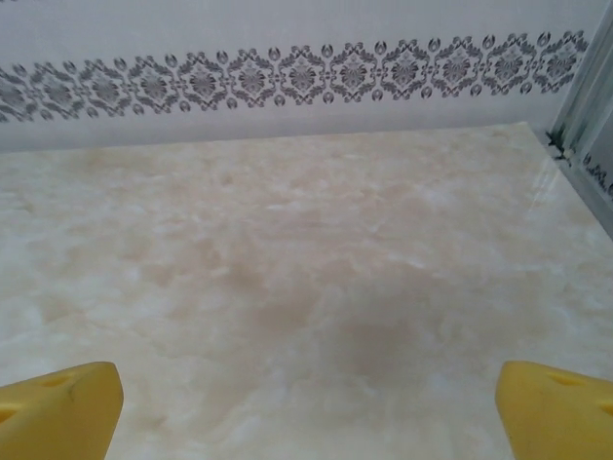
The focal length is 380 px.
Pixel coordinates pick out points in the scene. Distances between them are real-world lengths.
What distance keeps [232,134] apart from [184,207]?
0.143m

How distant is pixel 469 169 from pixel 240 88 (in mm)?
283

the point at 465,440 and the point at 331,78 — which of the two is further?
the point at 331,78

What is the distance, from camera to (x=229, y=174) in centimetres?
44.5

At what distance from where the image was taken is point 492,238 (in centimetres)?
35.7

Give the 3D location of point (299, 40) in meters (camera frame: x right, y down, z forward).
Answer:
(-0.008, -0.210, 0.426)

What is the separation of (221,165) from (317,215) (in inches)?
5.76

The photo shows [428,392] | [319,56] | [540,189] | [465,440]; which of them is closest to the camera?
[465,440]

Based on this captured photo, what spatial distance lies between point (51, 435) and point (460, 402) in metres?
0.254

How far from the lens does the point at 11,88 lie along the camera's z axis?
0.461 m

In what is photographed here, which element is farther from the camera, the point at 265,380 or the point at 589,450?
the point at 265,380

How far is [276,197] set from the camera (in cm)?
41.4

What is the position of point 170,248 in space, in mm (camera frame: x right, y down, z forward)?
(-132, 18, 371)

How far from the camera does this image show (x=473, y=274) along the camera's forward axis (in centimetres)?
32.9

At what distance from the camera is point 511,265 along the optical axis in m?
0.334

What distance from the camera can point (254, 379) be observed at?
0.908 ft

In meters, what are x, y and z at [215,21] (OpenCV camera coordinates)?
(-0.097, -0.223, 0.412)

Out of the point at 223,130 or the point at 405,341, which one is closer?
the point at 405,341

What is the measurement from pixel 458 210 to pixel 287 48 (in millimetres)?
258

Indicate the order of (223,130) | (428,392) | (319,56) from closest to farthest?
1. (428,392)
2. (319,56)
3. (223,130)

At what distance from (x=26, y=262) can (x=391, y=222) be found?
358 millimetres

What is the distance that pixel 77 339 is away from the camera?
30.8 cm

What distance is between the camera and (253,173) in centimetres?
44.4
